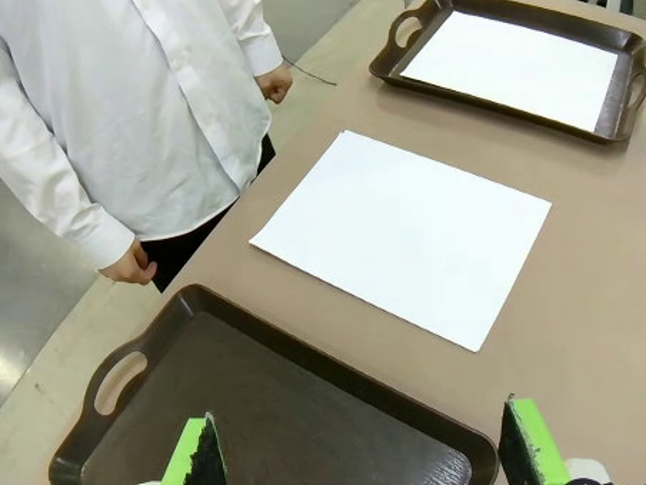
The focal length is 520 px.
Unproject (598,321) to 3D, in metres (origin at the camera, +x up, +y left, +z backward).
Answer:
(-0.081, -0.288, -0.485)

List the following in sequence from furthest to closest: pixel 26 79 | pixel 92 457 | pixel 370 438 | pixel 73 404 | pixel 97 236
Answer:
pixel 73 404 > pixel 97 236 > pixel 26 79 > pixel 92 457 > pixel 370 438

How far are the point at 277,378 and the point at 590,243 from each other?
38.1 cm

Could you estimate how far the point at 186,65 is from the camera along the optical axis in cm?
67.6

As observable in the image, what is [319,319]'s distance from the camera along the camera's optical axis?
0.550 m

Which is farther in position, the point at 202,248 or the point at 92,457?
the point at 202,248

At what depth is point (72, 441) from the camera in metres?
0.492

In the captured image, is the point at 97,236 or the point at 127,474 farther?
the point at 97,236

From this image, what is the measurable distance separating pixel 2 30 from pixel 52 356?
1438 millimetres

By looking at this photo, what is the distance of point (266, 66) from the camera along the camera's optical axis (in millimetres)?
857

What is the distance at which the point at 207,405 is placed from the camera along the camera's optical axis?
511 mm

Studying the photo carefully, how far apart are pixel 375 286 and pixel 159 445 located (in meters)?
0.289

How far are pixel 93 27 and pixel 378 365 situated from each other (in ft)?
1.725

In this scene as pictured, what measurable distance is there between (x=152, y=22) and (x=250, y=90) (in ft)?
0.778

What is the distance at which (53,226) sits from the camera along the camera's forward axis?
66.2 centimetres

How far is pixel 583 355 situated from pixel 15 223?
7.873ft

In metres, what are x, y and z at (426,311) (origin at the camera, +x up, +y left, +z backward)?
(-0.072, -0.109, -0.532)

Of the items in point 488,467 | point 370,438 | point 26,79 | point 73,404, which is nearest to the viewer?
point 488,467

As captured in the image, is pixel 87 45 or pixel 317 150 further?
pixel 317 150

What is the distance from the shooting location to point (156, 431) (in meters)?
0.502

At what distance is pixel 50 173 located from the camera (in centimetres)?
61.3

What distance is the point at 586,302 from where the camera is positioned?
50.0 cm

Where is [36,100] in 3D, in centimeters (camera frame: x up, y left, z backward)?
(18.8, 37.7, -59.2)
